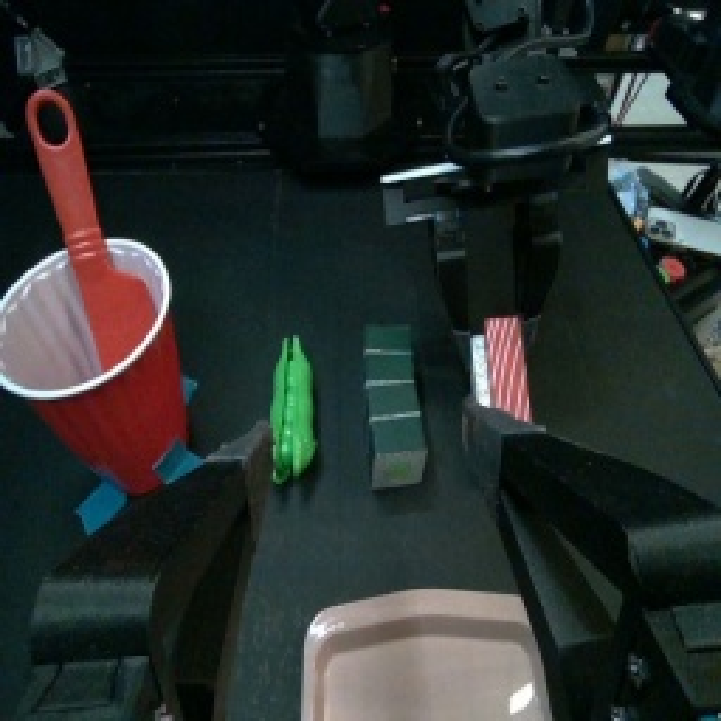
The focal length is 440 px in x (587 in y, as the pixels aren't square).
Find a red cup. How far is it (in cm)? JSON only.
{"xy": [85, 328], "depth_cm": 29.9}
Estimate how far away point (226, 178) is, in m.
0.507
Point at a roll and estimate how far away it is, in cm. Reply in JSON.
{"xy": [392, 401], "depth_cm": 31.7}
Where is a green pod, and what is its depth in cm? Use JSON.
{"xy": [294, 412], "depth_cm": 32.1}
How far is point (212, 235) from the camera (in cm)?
45.9
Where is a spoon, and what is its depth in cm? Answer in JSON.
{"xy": [74, 192], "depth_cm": 26.8}
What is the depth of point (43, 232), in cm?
46.9
